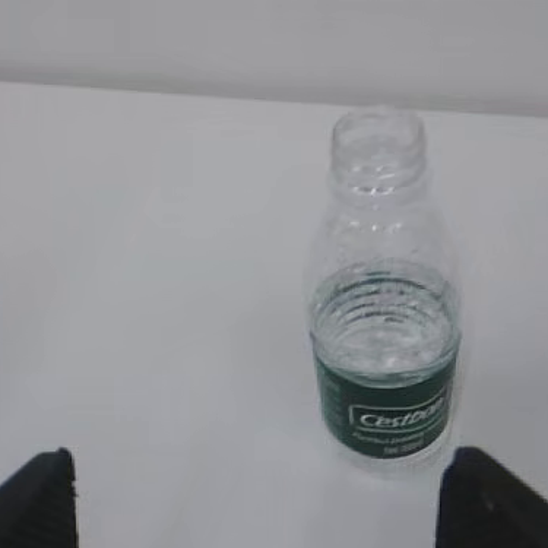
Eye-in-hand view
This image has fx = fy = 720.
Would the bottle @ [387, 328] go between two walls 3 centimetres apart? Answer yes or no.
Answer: No.
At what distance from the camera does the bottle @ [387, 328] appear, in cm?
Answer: 26.3 centimetres.
